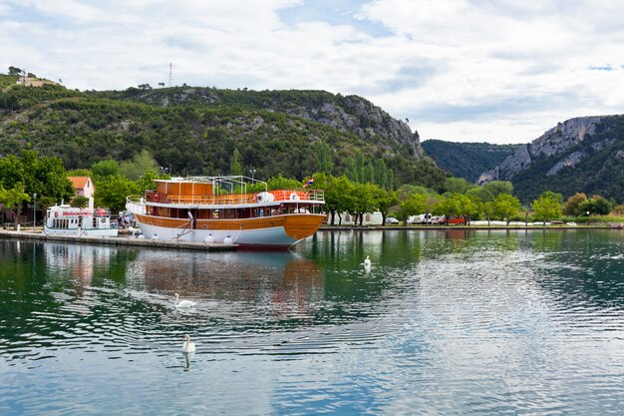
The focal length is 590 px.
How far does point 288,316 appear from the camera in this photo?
114ft

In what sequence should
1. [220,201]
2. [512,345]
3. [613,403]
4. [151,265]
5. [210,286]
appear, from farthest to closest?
[220,201]
[151,265]
[210,286]
[512,345]
[613,403]

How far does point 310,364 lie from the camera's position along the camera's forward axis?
25594 mm

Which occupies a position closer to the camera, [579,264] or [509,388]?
[509,388]

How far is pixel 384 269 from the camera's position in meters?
57.9

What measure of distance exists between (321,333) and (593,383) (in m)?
12.8

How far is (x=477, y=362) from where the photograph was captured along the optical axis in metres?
26.4

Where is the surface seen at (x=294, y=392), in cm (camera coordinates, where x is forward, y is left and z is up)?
(2252, 66, -700)

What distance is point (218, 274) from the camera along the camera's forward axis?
170 feet

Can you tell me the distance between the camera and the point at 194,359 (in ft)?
85.4

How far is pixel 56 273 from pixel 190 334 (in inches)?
1066

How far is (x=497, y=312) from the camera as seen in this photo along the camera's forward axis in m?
37.2

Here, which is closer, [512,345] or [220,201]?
[512,345]

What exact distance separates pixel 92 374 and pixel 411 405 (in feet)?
41.9

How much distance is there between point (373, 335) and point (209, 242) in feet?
162

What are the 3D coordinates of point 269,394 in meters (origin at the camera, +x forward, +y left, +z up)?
(22.28, 1.59, -7.00)

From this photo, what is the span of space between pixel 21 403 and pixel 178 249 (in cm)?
5413

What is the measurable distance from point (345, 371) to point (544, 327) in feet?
46.8

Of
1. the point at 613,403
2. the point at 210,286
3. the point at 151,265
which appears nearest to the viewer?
the point at 613,403

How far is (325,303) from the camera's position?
128 feet

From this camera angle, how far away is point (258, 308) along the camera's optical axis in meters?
36.8

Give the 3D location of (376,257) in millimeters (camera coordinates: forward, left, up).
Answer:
(69312, -7508, -5820)
